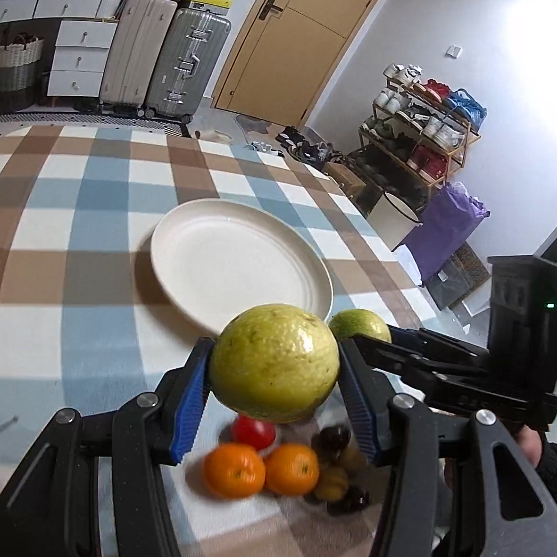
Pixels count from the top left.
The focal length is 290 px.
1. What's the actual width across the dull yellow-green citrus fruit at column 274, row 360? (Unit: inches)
Around 1.9 in.
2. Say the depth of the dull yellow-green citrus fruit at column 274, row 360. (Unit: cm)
Around 9.6 cm.
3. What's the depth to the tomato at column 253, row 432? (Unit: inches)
Around 7.4 in.
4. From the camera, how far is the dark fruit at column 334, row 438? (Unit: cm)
Around 21.7 cm.
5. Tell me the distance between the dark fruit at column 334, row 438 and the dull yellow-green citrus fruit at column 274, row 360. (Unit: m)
Around 0.174 m.
